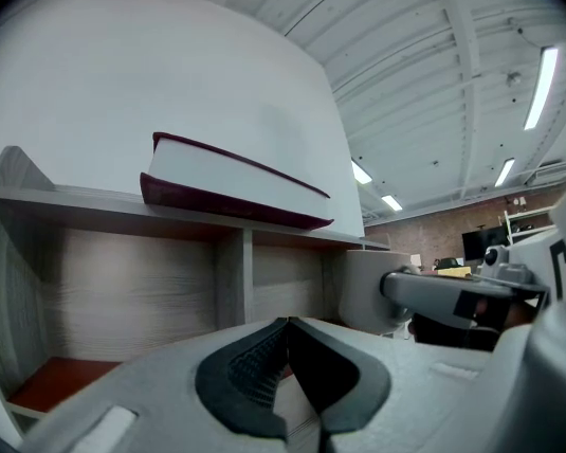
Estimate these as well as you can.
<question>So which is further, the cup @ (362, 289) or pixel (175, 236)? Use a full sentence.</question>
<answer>Depth comparison of the cup @ (362, 289) and pixel (175, 236): the farther is pixel (175, 236).</answer>
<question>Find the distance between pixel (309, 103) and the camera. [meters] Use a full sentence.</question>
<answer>The distance between the lens and pixel (309, 103) is 0.670 m.</answer>
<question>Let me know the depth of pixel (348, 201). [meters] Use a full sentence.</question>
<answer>From where the picture was taken, pixel (348, 201) is about 0.651 m away.</answer>
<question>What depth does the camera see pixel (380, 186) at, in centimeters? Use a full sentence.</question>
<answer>Pixel (380, 186) lies at roughly 310.5 cm from the camera.</answer>
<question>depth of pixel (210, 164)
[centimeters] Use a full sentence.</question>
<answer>Looking through the camera, pixel (210, 164) is about 13.0 cm away.</answer>
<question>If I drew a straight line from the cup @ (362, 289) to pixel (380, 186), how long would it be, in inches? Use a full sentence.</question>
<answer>Pixel (380, 186) lies at a distance from the cup @ (362, 289) of about 146.2 in.</answer>
